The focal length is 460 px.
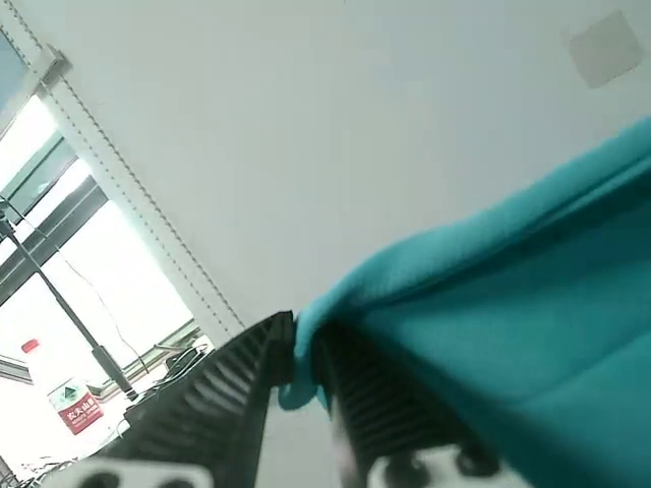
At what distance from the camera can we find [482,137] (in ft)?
1.734

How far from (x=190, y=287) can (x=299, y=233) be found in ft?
0.657

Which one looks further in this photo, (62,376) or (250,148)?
(62,376)

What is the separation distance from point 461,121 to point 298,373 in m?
0.472

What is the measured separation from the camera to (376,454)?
0.081m

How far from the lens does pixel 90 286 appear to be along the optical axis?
1969mm

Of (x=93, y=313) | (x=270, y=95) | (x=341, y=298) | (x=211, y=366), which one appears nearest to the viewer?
(x=211, y=366)

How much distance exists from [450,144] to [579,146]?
0.446ft

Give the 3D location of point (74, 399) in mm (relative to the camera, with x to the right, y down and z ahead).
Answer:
(-998, 618, 1848)

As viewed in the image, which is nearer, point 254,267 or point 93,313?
point 254,267

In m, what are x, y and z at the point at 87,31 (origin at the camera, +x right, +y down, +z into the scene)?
(-0.330, -0.300, 0.644)

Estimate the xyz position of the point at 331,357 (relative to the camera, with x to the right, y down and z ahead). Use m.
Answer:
(0.002, 0.028, 0.112)

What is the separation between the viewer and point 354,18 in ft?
1.779

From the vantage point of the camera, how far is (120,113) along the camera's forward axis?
0.658 meters

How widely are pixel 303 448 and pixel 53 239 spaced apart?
1734 mm

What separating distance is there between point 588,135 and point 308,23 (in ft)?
1.130

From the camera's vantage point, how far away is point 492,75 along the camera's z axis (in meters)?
0.512

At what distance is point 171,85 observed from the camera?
627 mm

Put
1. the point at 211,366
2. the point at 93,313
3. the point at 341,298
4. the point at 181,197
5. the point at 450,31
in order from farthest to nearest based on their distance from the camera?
the point at 93,313
the point at 181,197
the point at 450,31
the point at 341,298
the point at 211,366

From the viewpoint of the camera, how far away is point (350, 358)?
4.37 inches

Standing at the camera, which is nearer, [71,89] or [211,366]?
[211,366]

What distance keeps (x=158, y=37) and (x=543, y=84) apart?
486mm

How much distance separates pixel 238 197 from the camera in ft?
2.084
